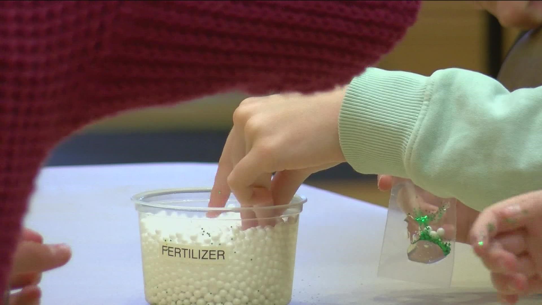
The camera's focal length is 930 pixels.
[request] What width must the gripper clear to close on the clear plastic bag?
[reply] 2.0 inches
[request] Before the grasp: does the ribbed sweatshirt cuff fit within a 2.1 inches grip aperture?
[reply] no
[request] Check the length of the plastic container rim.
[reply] 4.5 inches
